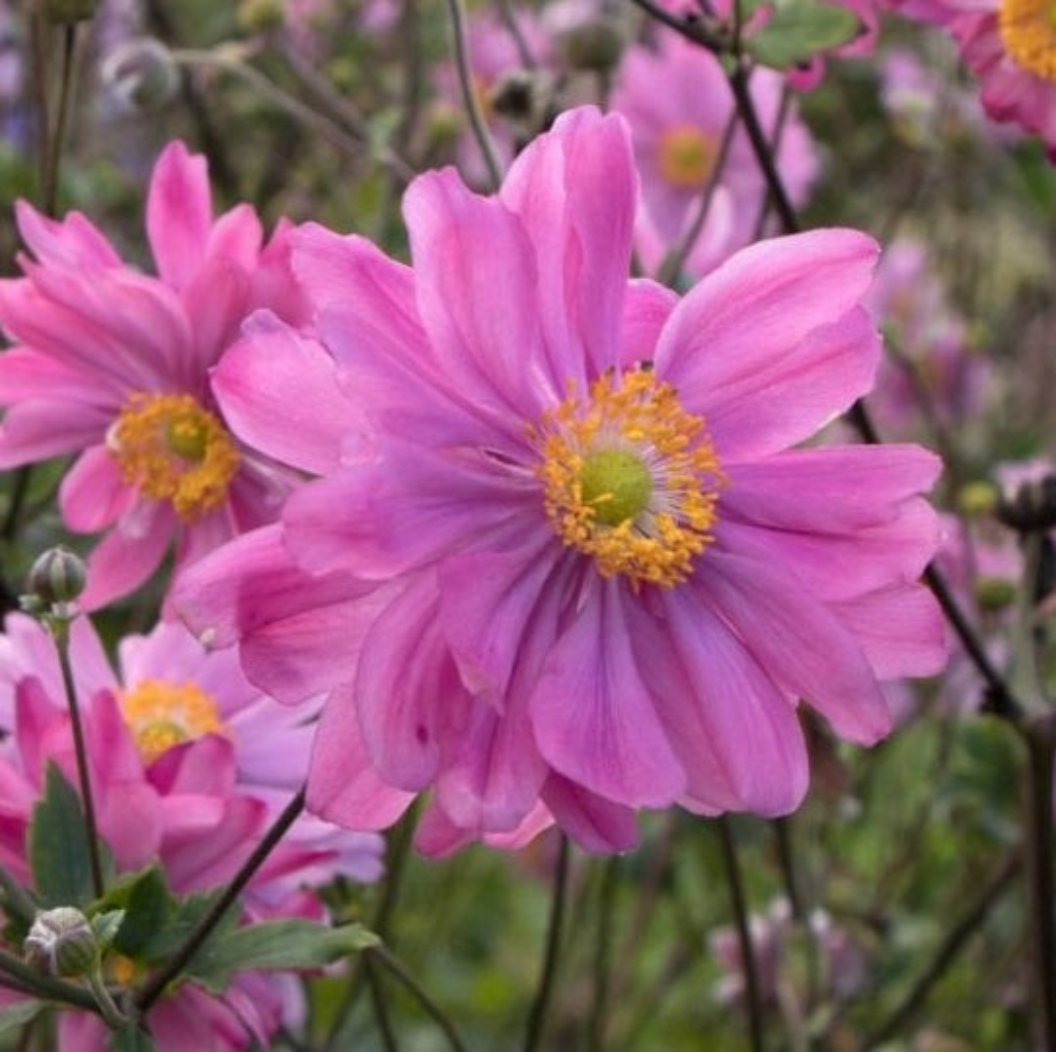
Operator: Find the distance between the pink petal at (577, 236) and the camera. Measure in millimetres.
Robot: 292 mm
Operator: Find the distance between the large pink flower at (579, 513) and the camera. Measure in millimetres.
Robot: 296 mm
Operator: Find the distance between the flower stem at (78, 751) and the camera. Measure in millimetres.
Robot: 298 mm
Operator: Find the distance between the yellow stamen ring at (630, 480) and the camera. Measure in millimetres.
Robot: 297 mm
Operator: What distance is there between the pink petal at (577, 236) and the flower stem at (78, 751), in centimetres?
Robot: 6.5 cm
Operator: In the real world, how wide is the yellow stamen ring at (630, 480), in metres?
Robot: 0.019 m
